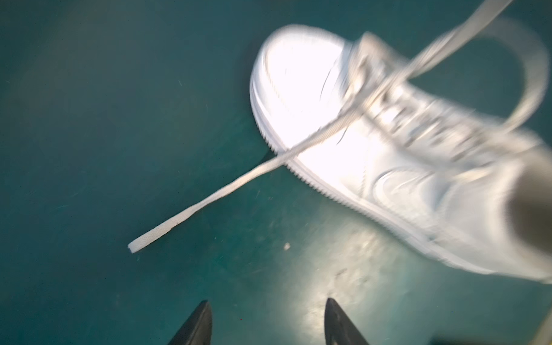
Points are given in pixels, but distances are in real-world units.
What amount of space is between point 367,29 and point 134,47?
0.244 m

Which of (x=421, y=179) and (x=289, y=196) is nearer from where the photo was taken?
(x=421, y=179)

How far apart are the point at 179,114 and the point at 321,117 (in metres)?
0.141

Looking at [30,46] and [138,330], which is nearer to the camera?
[138,330]

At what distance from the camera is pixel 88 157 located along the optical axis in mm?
195

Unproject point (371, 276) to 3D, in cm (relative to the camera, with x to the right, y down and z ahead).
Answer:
(9.7, 10.0, 20.5)

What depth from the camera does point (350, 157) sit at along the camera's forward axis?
16.5 cm

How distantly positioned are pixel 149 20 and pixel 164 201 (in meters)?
0.174

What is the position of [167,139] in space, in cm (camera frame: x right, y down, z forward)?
(-11.0, -3.0, 20.3)

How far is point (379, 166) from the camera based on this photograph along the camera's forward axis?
15.7cm

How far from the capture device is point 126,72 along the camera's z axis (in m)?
0.208

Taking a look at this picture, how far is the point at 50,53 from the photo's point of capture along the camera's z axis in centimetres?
20.5

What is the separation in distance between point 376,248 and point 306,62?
176 mm

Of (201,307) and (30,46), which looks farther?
(30,46)

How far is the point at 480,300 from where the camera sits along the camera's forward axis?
0.695 ft

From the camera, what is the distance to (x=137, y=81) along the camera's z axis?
208mm

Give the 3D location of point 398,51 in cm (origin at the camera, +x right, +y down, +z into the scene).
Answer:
(13.0, -11.9, 23.7)

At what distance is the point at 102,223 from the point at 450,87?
0.383 metres

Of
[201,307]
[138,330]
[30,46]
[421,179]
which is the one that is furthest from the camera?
[30,46]

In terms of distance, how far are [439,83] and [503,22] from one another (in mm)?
98

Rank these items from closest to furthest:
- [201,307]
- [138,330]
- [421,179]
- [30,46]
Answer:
[201,307]
[421,179]
[138,330]
[30,46]

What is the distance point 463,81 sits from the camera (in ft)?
0.786

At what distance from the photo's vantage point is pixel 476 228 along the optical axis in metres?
0.132
